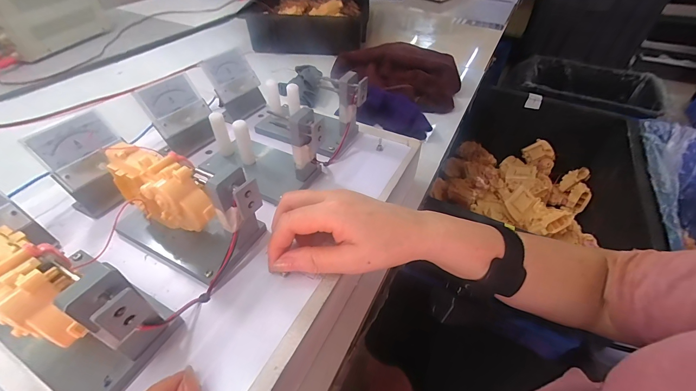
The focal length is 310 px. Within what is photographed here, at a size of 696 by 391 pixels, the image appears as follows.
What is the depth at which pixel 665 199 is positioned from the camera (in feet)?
1.781

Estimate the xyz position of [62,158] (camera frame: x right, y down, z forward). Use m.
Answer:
(-0.257, -0.033, 0.276)

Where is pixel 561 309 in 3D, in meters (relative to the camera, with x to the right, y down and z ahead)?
(0.204, 0.109, 0.293)

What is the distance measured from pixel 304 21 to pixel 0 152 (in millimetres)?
630

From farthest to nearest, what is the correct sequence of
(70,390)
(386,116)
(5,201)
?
1. (386,116)
2. (5,201)
3. (70,390)

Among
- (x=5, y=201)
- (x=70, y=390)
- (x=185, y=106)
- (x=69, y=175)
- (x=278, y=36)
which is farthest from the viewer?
(x=278, y=36)

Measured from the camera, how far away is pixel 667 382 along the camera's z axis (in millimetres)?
188

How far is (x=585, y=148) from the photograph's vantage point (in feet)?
2.690

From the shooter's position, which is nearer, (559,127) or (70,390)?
(70,390)

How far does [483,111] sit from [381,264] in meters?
0.798

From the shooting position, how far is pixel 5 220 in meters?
0.239

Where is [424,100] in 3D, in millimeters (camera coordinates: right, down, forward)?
(150, -185, 598)

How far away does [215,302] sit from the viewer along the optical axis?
0.786 ft

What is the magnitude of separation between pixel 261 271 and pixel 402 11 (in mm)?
1215

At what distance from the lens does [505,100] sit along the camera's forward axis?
0.868 m

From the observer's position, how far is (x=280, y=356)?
21.2cm

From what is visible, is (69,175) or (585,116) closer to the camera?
(69,175)

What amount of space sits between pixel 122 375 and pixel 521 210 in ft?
2.336

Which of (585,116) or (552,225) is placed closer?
(552,225)

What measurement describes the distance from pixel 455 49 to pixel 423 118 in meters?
0.893

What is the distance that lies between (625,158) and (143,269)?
3.373ft

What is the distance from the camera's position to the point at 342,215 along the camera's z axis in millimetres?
239

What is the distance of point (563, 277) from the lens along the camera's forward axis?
28.4 centimetres
